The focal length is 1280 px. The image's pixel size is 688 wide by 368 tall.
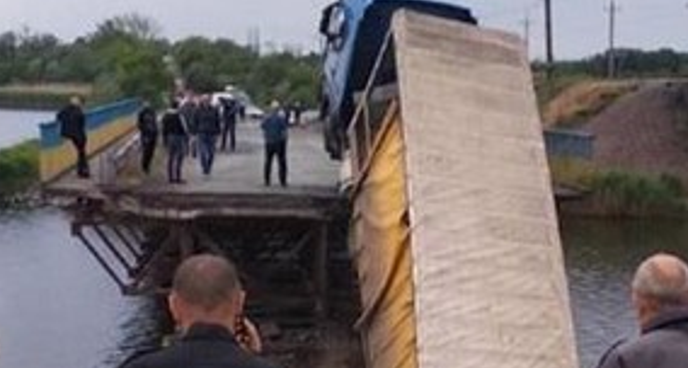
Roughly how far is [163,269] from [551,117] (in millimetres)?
46982

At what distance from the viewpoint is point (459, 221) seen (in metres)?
13.9

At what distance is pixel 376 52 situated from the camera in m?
21.9

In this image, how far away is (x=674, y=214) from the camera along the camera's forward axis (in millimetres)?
54624

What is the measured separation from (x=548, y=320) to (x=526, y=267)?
0.76 metres

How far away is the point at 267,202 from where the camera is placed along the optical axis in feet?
68.7

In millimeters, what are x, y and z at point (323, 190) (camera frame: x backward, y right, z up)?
(-22384, -352, -107)

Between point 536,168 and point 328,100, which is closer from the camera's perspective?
point 536,168

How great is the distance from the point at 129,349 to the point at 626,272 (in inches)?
723

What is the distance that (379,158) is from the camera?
16.2 meters

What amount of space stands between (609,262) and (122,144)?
17.1m

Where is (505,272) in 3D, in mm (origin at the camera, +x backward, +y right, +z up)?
(-13471, 1712, -941)

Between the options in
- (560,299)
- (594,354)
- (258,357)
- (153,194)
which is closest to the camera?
(258,357)

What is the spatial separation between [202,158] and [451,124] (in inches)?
511

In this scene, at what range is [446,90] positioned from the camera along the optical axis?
15399 mm

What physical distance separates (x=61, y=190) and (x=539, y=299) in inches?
446

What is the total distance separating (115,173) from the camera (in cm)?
2588

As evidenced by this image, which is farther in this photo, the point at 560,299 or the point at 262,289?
the point at 262,289

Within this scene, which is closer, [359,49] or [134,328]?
[359,49]

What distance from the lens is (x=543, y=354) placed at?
12684 mm

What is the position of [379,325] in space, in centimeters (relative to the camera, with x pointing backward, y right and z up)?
(-1487, 41, -165)

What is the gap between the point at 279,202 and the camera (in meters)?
21.0

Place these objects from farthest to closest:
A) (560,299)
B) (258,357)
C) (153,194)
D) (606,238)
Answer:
(606,238)
(153,194)
(560,299)
(258,357)
